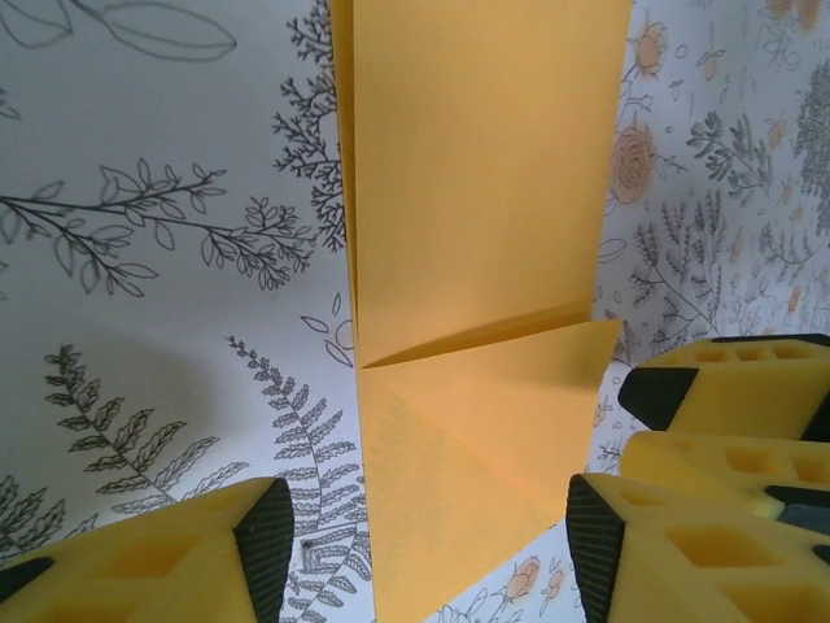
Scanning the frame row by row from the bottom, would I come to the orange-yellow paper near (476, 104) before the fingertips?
No
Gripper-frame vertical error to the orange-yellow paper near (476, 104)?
Up 0.063 m
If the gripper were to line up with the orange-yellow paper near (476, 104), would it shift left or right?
Right
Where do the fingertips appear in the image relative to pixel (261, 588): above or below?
Above
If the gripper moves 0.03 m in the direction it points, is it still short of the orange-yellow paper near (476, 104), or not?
Yes
